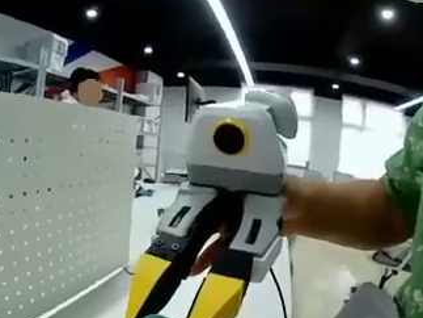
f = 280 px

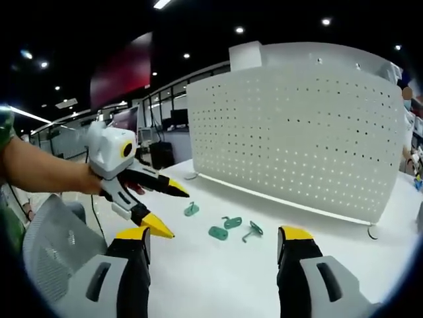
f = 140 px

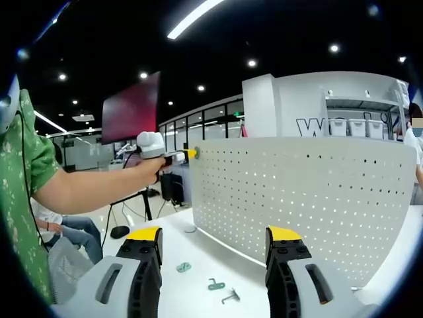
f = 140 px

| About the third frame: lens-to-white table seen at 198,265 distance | 35 centimetres |
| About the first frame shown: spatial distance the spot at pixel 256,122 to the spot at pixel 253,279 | 10 centimetres |
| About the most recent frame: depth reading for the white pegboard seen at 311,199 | 23 centimetres |
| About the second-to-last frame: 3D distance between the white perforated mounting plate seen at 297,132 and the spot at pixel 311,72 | 15 centimetres |
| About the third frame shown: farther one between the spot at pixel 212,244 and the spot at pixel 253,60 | the spot at pixel 253,60 |
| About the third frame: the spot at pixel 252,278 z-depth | 28 centimetres |
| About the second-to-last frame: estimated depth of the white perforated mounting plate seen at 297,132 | 28 centimetres |
